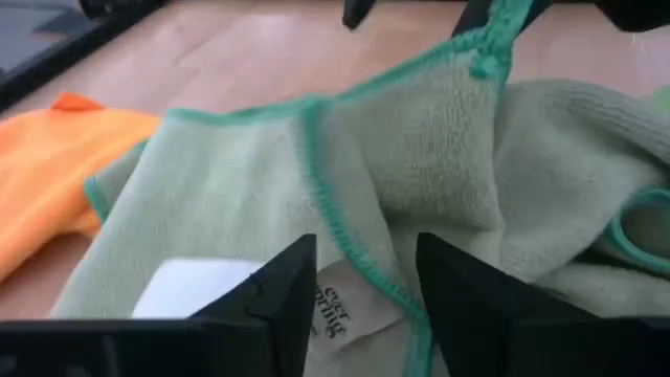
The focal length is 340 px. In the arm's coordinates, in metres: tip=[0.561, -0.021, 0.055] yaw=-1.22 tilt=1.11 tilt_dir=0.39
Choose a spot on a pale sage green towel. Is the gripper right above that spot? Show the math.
Pale sage green towel: pixel (241, 209)
Going straight down, the gripper lands at: (369, 260)
Offset right in the image ≈ -0.051 m
Offset up in the image ≈ 0.030 m
Image right, in the arm's axes = (cos(yaw), sin(yaw)) = (cos(-1.22), sin(-1.22)) = (0.344, -0.939)
Image up, in the arm's axes = (-sin(yaw), cos(yaw)) = (0.939, 0.344)
Move = offset right × image right + offset up × image up = -0.051 × (0.344, -0.939) + 0.030 × (0.939, 0.344) = (0.011, 0.058) m
Goal = tip + move = (0.561, -0.021) + (0.011, 0.058) = (0.572, 0.037) m
Length of the move = √(0.011² + 0.058²) = 0.059 m
Lined up (within 0.02 m)? 0.059 ≥ 0.02, so no
